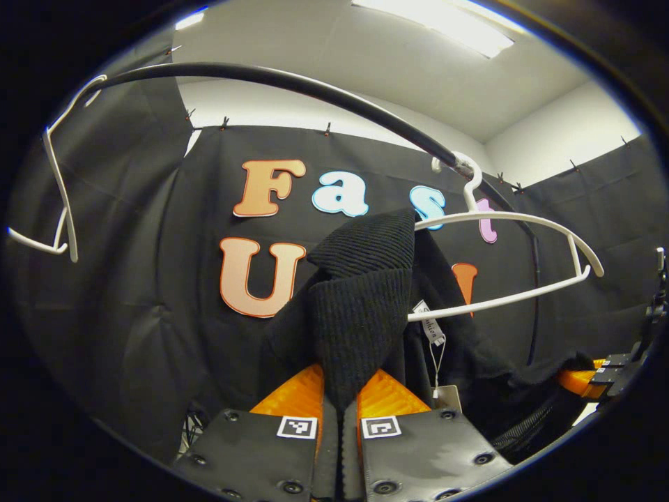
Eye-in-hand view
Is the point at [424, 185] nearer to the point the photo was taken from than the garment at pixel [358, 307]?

No.

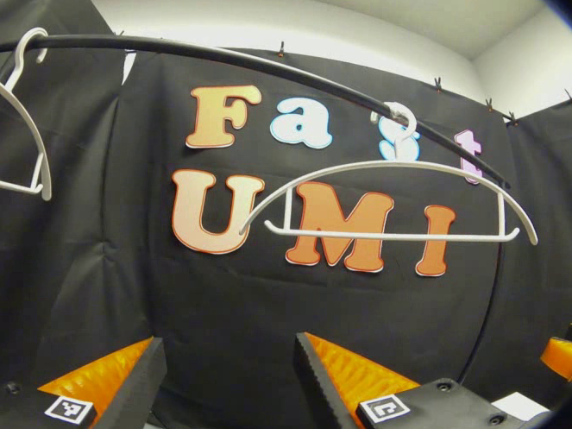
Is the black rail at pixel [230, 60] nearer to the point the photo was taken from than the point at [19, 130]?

Yes.

